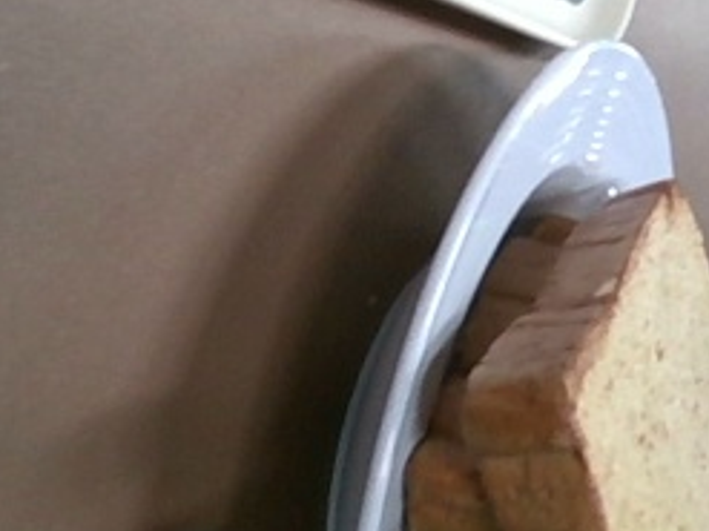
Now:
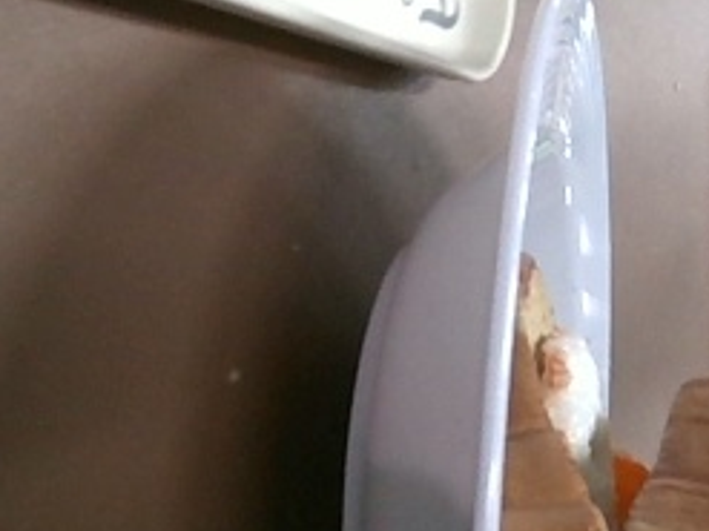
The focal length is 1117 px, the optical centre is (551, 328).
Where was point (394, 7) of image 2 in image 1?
out of view
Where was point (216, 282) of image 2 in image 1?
[373, 221]
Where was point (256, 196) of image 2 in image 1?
[412, 149]
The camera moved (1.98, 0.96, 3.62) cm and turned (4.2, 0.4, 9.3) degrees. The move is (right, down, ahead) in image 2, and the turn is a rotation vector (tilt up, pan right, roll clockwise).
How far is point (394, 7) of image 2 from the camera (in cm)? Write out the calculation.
Match in image 1: out of view, so can't triangulate
Depth ~ 26.9 cm
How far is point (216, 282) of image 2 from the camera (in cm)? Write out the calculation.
Match in image 1: (373, 221)
Lens distortion: small
Corrected for the turn = (373, 221) rotated by (-4.2, -0.4, -9.3) degrees = (357, 333)
Disparity in x = 357 - 216 = 141 px
Pixels from centre = 357 - 551 = -194 px
Depth = (focal length * move right - pixels from centre * move ahead) / disparity = (1117 * 1.98 - (-194) * 3.62) / 141 = (2211.66 - (-702.28)) / 141 = 2913.94 / 141 = 20.7 cm
